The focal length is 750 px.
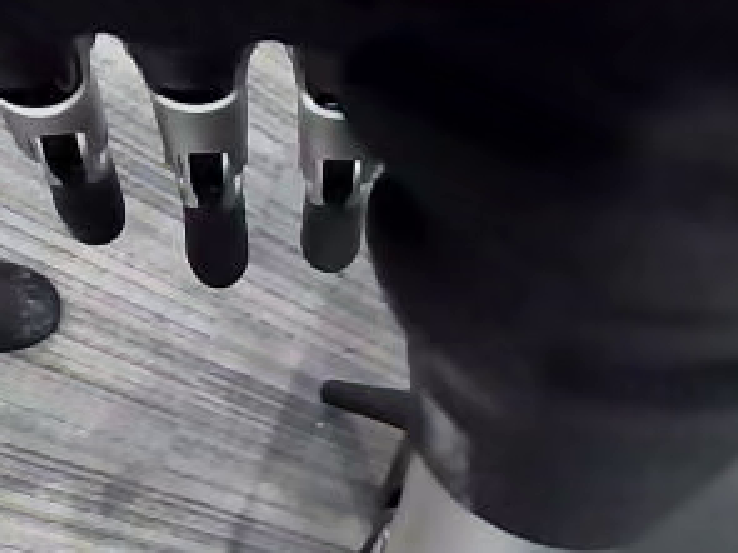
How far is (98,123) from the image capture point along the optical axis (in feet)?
0.492

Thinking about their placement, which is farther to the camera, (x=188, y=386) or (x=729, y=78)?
(x=188, y=386)

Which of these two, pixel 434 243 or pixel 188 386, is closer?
pixel 434 243

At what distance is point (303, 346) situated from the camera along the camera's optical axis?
64.0cm

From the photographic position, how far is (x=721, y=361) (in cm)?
6.5

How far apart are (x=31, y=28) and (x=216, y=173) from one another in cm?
7.9

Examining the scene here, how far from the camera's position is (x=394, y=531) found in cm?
10.3

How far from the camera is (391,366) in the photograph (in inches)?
27.10

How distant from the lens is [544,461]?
0.245 ft

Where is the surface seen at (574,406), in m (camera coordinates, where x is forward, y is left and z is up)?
(0.069, -0.018, -0.012)

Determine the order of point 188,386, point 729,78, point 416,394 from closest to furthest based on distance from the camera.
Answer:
point 729,78, point 416,394, point 188,386

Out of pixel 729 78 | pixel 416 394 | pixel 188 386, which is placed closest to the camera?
pixel 729 78

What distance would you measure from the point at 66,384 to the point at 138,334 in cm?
6.5

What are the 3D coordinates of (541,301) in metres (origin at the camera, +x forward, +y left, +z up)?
(0.063, -0.014, -0.002)

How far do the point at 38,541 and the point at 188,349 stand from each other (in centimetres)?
18.2

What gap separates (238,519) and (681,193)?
0.607 metres

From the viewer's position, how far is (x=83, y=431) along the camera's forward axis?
1.770ft

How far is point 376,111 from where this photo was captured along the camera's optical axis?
0.061 m

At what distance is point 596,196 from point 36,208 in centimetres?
53.6

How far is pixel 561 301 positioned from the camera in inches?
2.46

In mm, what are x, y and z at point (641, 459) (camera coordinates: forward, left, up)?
(73, -26, -18)

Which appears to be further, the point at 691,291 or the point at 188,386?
the point at 188,386

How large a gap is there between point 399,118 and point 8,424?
0.534 meters
